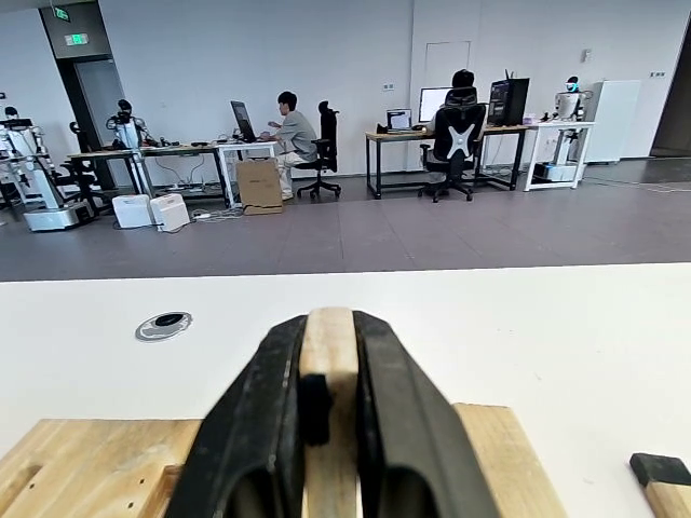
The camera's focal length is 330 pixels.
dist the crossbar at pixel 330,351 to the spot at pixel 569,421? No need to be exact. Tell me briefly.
~21 centimeters
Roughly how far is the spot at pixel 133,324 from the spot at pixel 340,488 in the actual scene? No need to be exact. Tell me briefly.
~33 centimeters
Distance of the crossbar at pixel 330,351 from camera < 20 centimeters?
Yes.
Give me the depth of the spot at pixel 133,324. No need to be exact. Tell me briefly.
33 centimeters.
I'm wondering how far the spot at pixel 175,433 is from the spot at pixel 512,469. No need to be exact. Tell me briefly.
Roughly 18 centimeters in a straight line.
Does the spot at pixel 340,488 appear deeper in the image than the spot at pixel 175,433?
No.
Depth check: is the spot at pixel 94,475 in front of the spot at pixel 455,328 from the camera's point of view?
Yes.
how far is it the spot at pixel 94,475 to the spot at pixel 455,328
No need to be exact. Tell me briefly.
~27 centimeters
